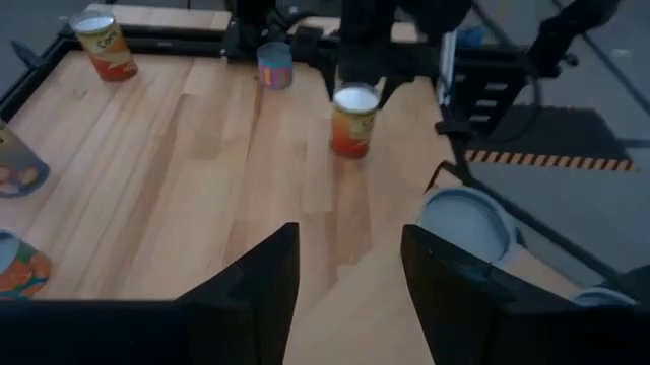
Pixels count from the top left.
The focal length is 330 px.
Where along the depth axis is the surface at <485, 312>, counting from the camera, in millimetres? I'd estimate 62mm.
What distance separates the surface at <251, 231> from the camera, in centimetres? About 43.8cm from the camera.
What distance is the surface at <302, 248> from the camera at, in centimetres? The camera is 42.9cm from the surface at <302, 248>.
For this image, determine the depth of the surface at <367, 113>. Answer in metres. 0.460m or so.
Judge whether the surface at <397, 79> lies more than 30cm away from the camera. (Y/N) Y
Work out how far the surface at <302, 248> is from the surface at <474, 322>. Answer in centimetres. It's about 37.3cm.
